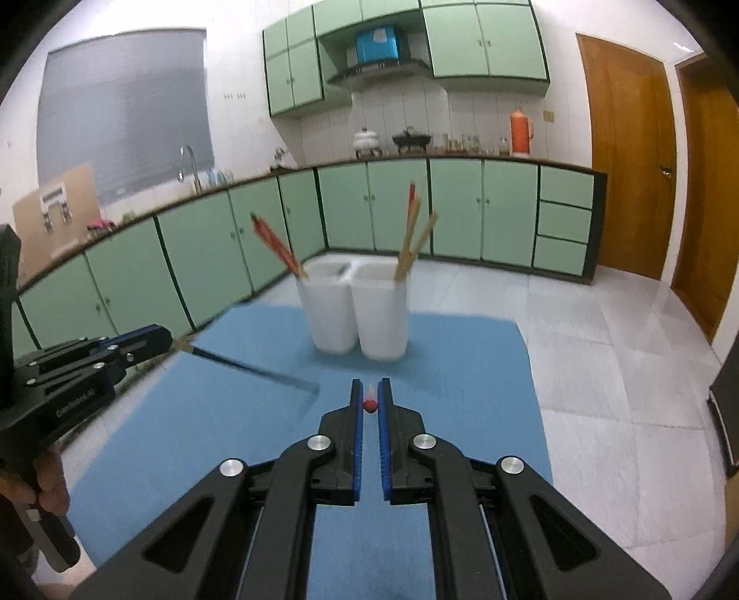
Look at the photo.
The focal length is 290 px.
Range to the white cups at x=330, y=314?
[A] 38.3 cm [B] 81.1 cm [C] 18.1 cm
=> A
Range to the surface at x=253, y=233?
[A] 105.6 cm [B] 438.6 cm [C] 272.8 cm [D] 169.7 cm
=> D
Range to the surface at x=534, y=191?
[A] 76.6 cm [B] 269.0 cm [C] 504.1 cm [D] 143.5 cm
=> D
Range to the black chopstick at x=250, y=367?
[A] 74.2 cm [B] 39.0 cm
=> B
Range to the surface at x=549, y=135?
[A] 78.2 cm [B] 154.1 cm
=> B
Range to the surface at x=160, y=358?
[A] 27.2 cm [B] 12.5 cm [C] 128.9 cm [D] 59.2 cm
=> C
